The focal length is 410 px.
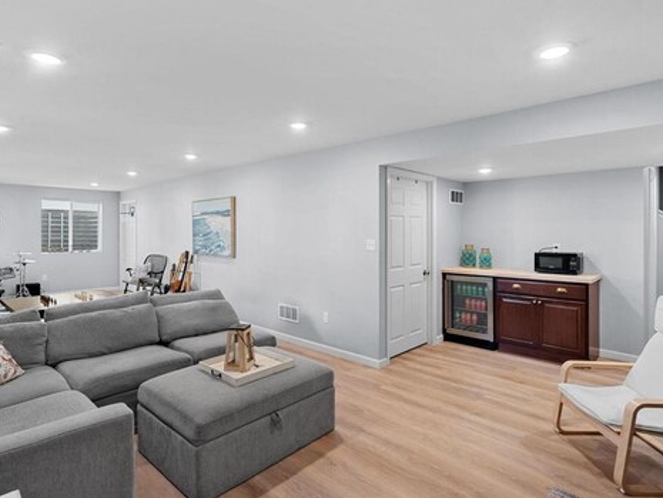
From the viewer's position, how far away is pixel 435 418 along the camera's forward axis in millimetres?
3113

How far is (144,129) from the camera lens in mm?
3741

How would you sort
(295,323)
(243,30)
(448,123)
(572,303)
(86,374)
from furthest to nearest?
(295,323), (572,303), (448,123), (86,374), (243,30)

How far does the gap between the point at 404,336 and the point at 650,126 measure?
298cm

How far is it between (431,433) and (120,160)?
16.0 feet

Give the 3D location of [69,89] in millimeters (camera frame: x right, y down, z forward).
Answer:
(-1753, -1070, 2677)

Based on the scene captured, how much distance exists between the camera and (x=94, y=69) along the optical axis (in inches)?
92.4

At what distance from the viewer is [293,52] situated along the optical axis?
7.03 feet

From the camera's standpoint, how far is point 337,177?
4.53 m

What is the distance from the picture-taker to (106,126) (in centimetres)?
363

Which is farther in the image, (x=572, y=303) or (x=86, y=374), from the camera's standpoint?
(x=572, y=303)

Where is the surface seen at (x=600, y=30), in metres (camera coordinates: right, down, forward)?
(1.30, -1.06, 1.94)

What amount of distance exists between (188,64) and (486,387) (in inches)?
136

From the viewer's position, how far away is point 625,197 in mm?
4357

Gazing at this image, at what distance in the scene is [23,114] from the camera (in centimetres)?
326

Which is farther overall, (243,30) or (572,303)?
(572,303)

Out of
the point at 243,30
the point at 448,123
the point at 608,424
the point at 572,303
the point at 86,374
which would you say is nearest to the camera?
the point at 243,30

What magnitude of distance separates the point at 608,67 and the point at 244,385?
2861mm

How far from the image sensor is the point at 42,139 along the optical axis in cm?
410

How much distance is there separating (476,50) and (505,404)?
2.65 meters

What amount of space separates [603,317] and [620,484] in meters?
2.73

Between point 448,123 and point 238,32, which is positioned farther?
point 448,123

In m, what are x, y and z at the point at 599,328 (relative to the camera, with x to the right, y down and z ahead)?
(2.91, 0.86, 4.52)
